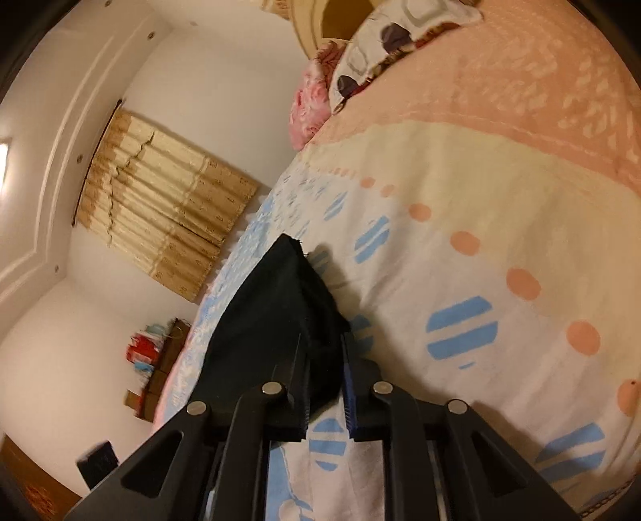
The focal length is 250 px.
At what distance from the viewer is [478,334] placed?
0.251 feet

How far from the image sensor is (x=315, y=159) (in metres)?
0.505

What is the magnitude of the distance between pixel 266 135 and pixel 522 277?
2.400m

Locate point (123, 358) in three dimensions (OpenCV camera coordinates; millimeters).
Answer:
(-2360, 982, 2080)

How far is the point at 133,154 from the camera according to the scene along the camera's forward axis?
1708mm

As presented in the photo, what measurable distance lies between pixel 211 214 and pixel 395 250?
2394mm

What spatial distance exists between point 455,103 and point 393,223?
0.359ft

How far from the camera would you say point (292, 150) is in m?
2.089

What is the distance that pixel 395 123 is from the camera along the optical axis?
0.620ft

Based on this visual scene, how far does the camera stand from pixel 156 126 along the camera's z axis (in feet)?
5.566

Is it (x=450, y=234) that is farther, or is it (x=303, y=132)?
(x=303, y=132)

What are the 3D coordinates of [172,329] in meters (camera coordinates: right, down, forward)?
(-1.717, 0.613, 2.391)

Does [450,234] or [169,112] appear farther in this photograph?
[169,112]

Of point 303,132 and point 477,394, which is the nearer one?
point 477,394

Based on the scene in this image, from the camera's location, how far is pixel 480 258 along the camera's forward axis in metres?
0.085

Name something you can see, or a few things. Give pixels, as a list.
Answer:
- pants [273, 305]

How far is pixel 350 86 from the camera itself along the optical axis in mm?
527

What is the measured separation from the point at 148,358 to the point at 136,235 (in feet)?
4.493
